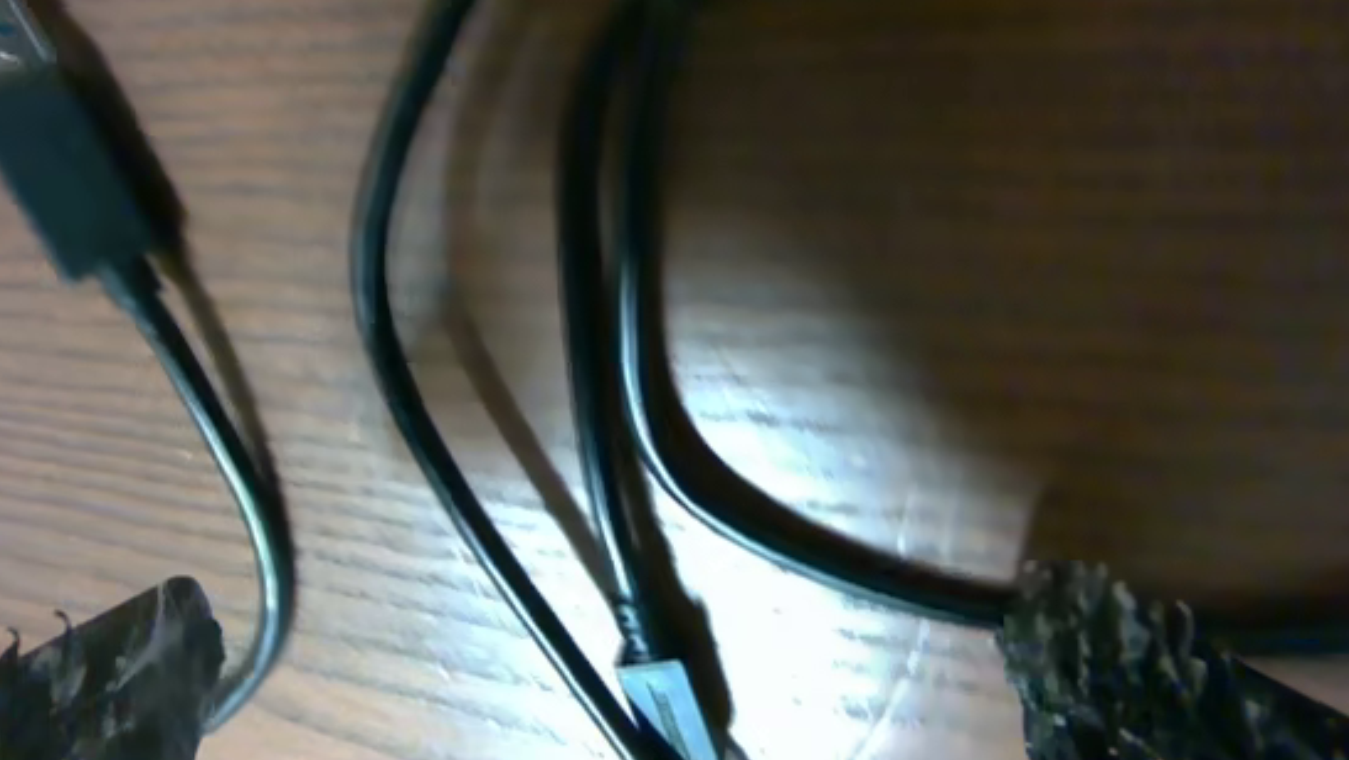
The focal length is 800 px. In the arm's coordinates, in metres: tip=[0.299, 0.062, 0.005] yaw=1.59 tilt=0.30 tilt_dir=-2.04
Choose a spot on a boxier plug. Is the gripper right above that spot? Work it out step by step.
Boxier plug: pixel (48, 112)
Spot straight below the gripper: (632, 591)
Gap right in the image ≈ -0.081 m
Gap up in the image ≈ 0.064 m
Image right, in the arm's axes = (cos(yaw), sin(yaw)) = (cos(1.59), sin(1.59)) = (-0.019, 1.000)
Image up, in the arm's axes = (-sin(yaw), cos(yaw)) = (-1.000, -0.019)
Move = gap right × image right + gap up × image up = -0.081 × (-0.019, 1.000) + 0.064 × (-1.000, -0.019) = (-0.062, -0.082) m
New position = tip + move = (0.299, 0.062) + (-0.062, -0.082) = (0.237, -0.020) m
Length of the move = √((-0.062)² + (-0.082)²) = 0.103 m
Lined up (within 0.02 m)? 0.103 ≥ 0.02, so no
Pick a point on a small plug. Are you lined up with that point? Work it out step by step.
Small plug: pixel (667, 706)
Spot straight below the gripper: (632, 591)
Gap right in the image ≈ 0.006 m
Gap up in the image ≈ -0.017 m
Image right, in the arm's axes = (cos(yaw), sin(yaw)) = (cos(1.59), sin(1.59)) = (-0.019, 1.000)
Image up, in the arm's axes = (-sin(yaw), cos(yaw)) = (-1.000, -0.019)
Move = gap right × image right + gap up × image up = 0.006 × (-0.019, 1.000) + (-0.017) × (-1.000, -0.019) = (0.017, 0.006) m
New position = tip + move = (0.299, 0.062) + (0.017, 0.006) = (0.316, 0.068) m
Length of the move = √(0.017² + 0.006²) = 0.018 m
Lined up (within 0.02 m)? 0.018 < 0.02, so yes
